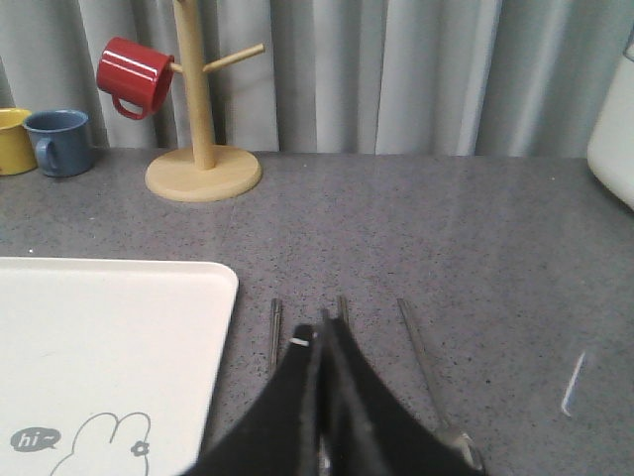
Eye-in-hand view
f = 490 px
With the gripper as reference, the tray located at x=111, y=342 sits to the left.
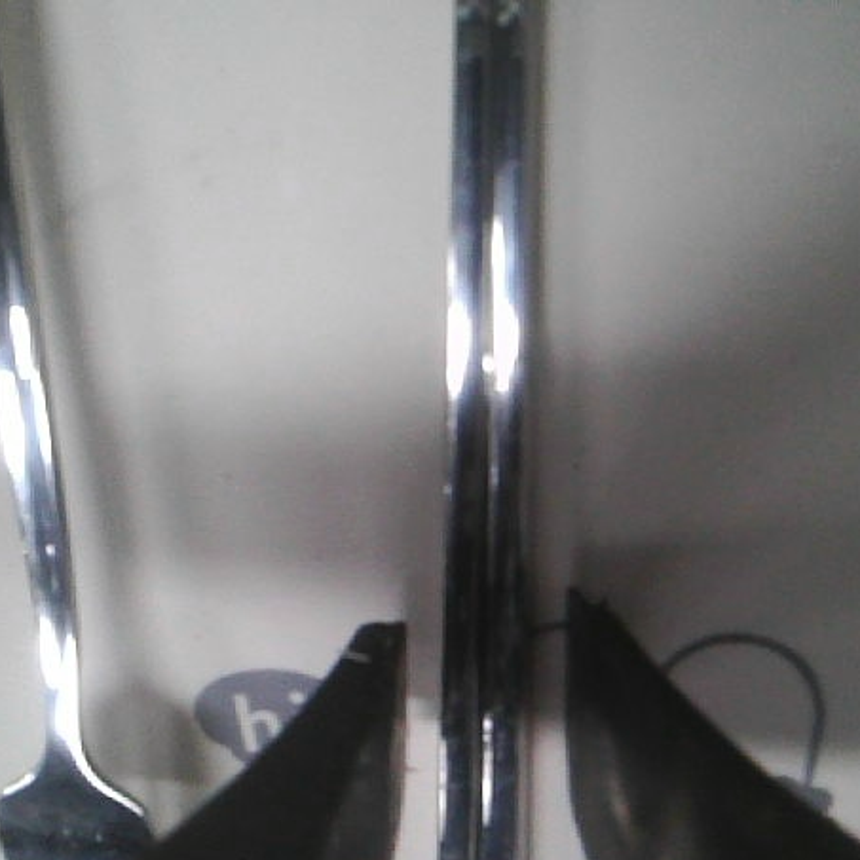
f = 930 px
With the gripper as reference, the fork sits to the left.
